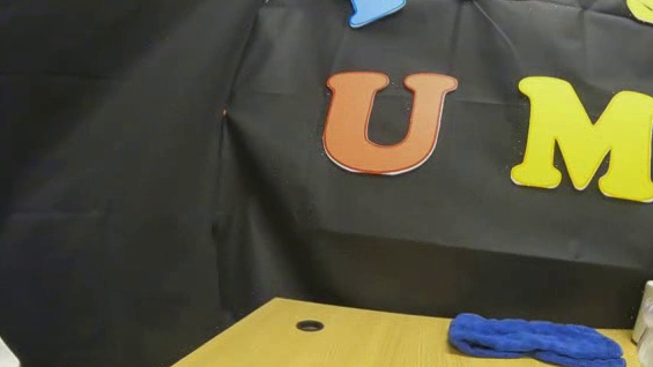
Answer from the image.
### Please tell me whether pixel (588, 99) or pixel (645, 272) is farther from the camera.
a: pixel (645, 272) b: pixel (588, 99)
b: pixel (588, 99)

### Depth comparison between pixel (554, 17) and pixel (297, 361): which is farther?
a: pixel (554, 17) b: pixel (297, 361)
a: pixel (554, 17)

### Distance between pixel (588, 99) and pixel (554, 17) please
a: 0.30 meters b: 0.48 meters
a: 0.30 meters

### Where along the depth axis is pixel (398, 148), counting from the camera?
a: 1.51 meters b: 0.82 meters
b: 0.82 meters

### How far back from the lens is pixel (532, 217)?
a: 0.22 meters b: 0.67 meters c: 0.13 meters d: 0.38 meters
b: 0.67 meters

### Camera-to-pixel (460, 312) range?
a: 1.49 meters b: 0.69 meters
b: 0.69 meters

### How far do you reckon pixel (460, 312) is from pixel (532, 217)?
a: 0.28 meters b: 0.18 meters
a: 0.28 meters

